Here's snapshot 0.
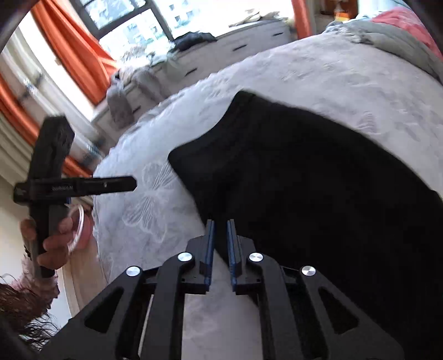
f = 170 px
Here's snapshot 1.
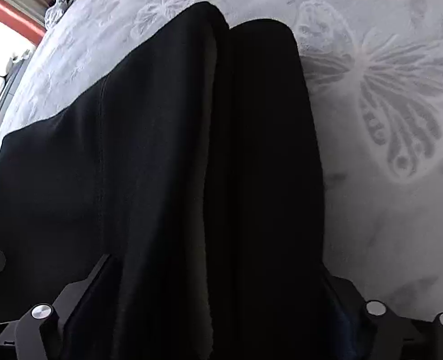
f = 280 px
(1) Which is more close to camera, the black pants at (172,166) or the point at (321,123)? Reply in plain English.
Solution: The black pants at (172,166) and the point at (321,123) differ in depth, and the closer of them is the black pants at (172,166).
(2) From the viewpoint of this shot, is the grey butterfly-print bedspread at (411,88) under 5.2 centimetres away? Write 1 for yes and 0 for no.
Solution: 0
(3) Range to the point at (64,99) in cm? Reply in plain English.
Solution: Along the camera's viewing axis, the point at (64,99) is 33.0 centimetres out.
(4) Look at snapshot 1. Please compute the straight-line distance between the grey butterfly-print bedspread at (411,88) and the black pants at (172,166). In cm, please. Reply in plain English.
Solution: The estimated distance from the black pants at (172,166) to the grey butterfly-print bedspread at (411,88) is 11.8 centimetres.
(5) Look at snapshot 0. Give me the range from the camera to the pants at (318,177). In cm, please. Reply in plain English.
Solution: Measured from the camera, the pants at (318,177) are 15.5 centimetres away.
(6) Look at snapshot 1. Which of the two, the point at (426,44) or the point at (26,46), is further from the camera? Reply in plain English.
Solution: Between the point at (426,44) and the point at (26,46), the greater distance from the camera belongs to the point at (26,46).
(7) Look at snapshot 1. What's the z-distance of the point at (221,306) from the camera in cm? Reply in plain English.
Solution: From the lens, the point at (221,306) is about 10.0 centimetres away.
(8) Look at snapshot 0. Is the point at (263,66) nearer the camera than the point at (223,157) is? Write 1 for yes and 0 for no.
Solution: 0
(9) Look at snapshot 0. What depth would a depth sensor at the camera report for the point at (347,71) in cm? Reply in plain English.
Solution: Along the camera's viewing axis, the point at (347,71) is 23.4 centimetres out.
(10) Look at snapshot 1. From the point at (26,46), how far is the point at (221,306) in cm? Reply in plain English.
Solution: The point at (26,46) and the point at (221,306) are 222.3 centimetres apart.
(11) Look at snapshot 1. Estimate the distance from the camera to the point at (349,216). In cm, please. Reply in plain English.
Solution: The depth of the point at (349,216) is 10.7 centimetres.
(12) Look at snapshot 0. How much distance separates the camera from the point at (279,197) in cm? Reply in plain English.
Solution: The depth of the point at (279,197) is 16.0 centimetres.
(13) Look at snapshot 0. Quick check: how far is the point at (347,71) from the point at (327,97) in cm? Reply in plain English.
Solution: Going straight from the point at (347,71) to the point at (327,97) covers 14.9 centimetres.
